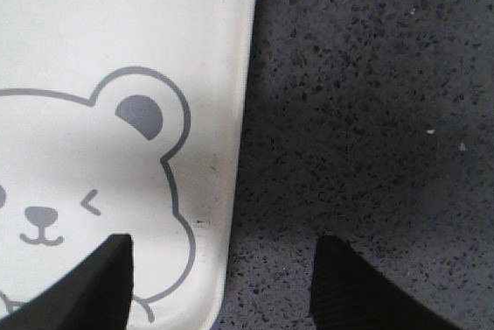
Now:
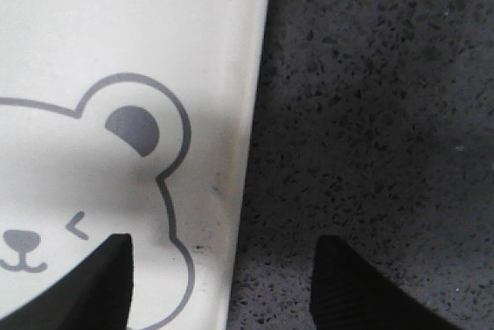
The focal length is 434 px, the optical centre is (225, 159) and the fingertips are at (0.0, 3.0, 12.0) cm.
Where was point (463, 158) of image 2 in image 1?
[433, 140]
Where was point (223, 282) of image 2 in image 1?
[221, 254]
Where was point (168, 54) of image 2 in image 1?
[170, 50]
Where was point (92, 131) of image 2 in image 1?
[104, 118]
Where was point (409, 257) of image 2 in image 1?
[389, 231]
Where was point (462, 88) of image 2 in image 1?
[429, 78]
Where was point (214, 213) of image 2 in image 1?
[212, 191]
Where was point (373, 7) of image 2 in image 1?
[348, 8]
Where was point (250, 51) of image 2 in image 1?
[241, 46]
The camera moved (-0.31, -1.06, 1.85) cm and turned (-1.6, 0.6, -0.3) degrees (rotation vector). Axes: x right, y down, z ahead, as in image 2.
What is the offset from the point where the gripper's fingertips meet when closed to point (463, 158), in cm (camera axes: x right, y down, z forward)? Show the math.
Same point in image 1: (433, 140)
Lens distortion: small
With the camera's turn undone = (433, 140) rotated by (1.6, -0.6, 0.3) degrees = (428, 129)
Disparity in x = 428 - 463 = -35 px
Pixels from centre = 428 - 225 = 203 px
Depth = (focal length × move right - pixels from centre × move ahead) / disparity = (434 × (-0.31) - 203 × 1.85) / (-35) = (-134.54 - 375.55) / (-35) = -510.09 / (-35) = 14.6 cm
Right of the camera = (x - centre x) × depth / focal length = (463 - 225) × 14.6 / 434 = 8.0 cm
Down from the camera = (y - centre y) × depth / focal length = (158 - 159) × 14.6 / 434 = 0.0 cm
From the fingertips = (right, down, depth) - fingertips = (8.0, 0.0, 14.6) - (0.0, 3.0, 12.0) = (8.0, -3.0, 2.6) cm
Between the fingers? no
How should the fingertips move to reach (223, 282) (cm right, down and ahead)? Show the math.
Same point in image 1: (221, 254)
Lens distortion: small
With the camera's turn undone = (221, 254) rotated by (1.6, -0.6, 0.3) degrees = (216, 241)
Disparity in y = 241 - 282 = -41 px
Pixels from centre = 241 - 159 = 82 px
Depth = (focal length × move down - pixels from centre × move ahead) / disparity = (434 × (-1.06) - 82 × 1.85) / (-41) = (-460.04 - 151.7) / (-41) = -611.74 / (-41) = 14.9 cm
Right of the camera = (x - centre x) × depth / focal length = (223 - 225) × 14.9 / 434 = -0.1 cm
Down from the camera = (y - centre y) × depth / focal length = (282 - 159) × 14.9 / 434 = 4.2 cm
From the fingertips = (right, down, depth) - fingertips = (-0.1, 4.2, 14.9) - (0.0, 3.0, 12.0) = (-0.1, 1.2, 2.9) cm
Between the fingers? no
